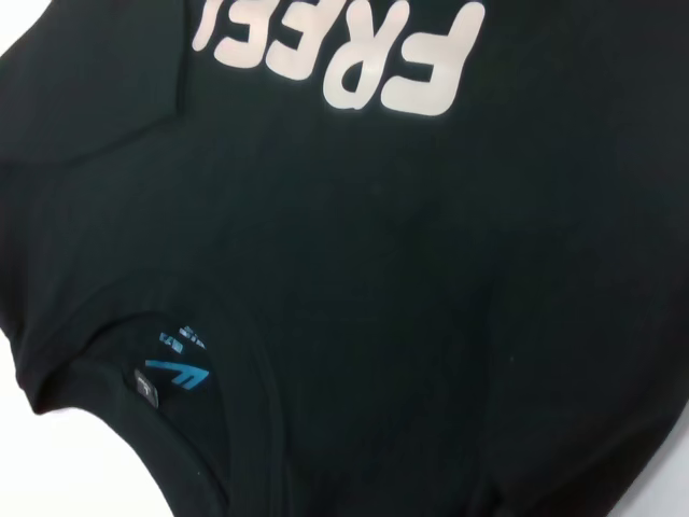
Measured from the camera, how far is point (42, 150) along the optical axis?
41.6 cm

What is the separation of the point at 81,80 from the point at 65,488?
242mm

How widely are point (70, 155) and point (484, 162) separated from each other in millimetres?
272

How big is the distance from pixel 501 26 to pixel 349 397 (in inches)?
5.91

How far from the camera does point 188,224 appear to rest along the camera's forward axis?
0.321 meters

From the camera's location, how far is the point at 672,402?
182mm

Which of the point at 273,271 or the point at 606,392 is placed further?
the point at 273,271

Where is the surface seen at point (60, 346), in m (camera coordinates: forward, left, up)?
(0.352, 0.155, -0.046)

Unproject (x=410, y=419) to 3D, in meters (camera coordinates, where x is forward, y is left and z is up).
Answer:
(0.227, -0.021, -0.055)

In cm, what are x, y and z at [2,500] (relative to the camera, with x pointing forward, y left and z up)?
(35.5, 18.8, -12.9)

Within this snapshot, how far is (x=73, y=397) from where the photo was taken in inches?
13.23

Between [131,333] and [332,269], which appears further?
[131,333]

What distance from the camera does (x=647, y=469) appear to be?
0.183 meters

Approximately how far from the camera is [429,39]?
26.4 centimetres

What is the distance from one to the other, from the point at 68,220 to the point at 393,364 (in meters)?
0.239

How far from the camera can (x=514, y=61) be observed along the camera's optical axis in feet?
0.784

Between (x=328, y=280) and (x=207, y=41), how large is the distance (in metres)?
0.166

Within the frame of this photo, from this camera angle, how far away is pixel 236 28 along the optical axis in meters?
0.338

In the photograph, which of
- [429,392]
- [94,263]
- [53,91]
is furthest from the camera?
[53,91]

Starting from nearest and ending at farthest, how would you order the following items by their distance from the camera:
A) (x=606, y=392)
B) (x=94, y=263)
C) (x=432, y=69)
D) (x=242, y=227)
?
(x=606, y=392) → (x=432, y=69) → (x=242, y=227) → (x=94, y=263)

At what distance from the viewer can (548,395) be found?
202 mm

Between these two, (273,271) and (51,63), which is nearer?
(273,271)

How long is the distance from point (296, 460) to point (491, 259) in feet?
0.348
